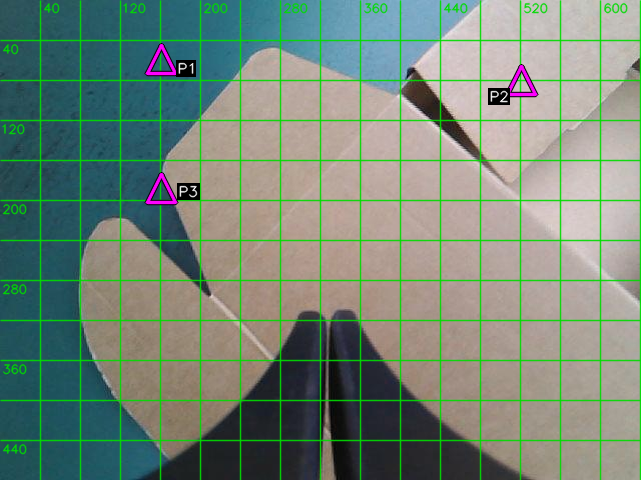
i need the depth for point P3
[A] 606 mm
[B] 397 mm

B

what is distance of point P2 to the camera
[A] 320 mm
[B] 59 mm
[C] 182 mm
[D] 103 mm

A

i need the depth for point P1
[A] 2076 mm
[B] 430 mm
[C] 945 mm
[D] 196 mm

B

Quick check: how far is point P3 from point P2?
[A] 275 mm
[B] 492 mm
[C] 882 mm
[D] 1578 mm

A

